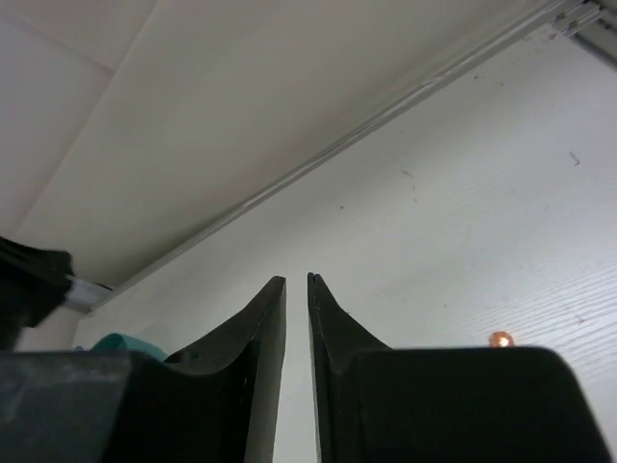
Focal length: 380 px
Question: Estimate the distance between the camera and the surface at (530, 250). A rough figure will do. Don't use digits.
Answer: Thirty-nine centimetres.

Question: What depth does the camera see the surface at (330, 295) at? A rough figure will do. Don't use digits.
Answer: Twelve centimetres.

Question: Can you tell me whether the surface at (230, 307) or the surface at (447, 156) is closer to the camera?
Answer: The surface at (447, 156).

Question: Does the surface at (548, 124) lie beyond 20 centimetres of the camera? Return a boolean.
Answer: True

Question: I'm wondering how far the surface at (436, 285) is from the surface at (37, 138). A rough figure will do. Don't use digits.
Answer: Sixty-two centimetres.

